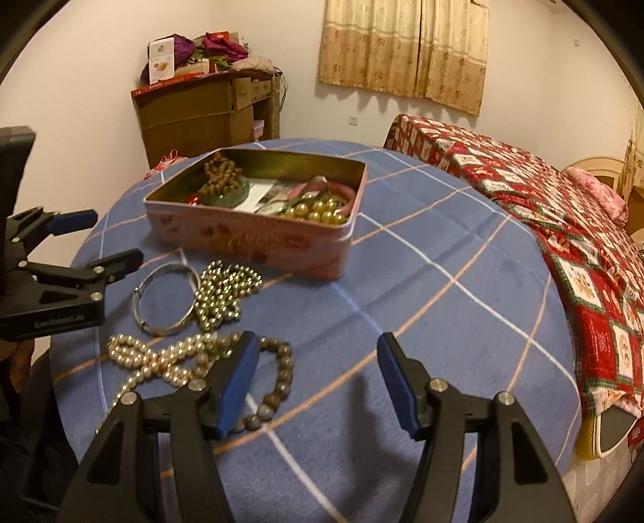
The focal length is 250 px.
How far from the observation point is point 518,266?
0.656 feet

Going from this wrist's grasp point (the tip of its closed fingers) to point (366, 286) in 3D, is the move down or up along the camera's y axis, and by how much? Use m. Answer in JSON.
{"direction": "up", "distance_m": 0.027}

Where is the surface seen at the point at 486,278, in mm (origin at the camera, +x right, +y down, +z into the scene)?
(161, 4, 191)

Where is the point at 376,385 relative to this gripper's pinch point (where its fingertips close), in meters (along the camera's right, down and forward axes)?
(0.035, 0.028, 0.001)

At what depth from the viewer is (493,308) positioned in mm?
166

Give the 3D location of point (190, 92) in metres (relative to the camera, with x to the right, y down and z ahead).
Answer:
(-0.597, -0.879, 0.841)

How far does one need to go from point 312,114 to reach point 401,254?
222.7 cm

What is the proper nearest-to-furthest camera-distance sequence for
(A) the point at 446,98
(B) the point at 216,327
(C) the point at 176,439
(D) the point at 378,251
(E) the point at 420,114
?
1. (C) the point at 176,439
2. (B) the point at 216,327
3. (D) the point at 378,251
4. (A) the point at 446,98
5. (E) the point at 420,114

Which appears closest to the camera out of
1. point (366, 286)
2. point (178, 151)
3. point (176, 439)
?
point (176, 439)

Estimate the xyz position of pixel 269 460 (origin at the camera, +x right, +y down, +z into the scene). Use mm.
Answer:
(-22, 92, 95)

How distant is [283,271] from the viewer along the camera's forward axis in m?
0.194

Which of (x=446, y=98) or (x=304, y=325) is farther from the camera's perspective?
(x=446, y=98)

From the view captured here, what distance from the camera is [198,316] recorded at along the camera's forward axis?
0.152 metres

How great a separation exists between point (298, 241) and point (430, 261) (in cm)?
12.3

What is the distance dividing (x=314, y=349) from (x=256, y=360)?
45 millimetres

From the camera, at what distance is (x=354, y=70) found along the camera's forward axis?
1525mm

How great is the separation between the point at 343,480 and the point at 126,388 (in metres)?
0.132

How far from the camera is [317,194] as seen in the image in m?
0.221

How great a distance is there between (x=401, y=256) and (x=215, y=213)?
0.162 metres

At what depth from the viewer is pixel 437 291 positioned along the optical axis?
7.22 inches

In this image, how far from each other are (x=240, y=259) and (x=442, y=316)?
16.7 cm

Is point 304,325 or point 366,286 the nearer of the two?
point 304,325

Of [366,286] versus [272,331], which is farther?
[366,286]

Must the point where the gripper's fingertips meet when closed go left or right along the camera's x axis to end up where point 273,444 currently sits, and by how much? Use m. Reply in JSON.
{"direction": "left", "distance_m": 0.022}

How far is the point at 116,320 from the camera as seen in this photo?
0.143 meters

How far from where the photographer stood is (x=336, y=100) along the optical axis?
5.889ft

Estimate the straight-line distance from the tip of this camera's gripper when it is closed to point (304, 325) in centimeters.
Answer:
3.2
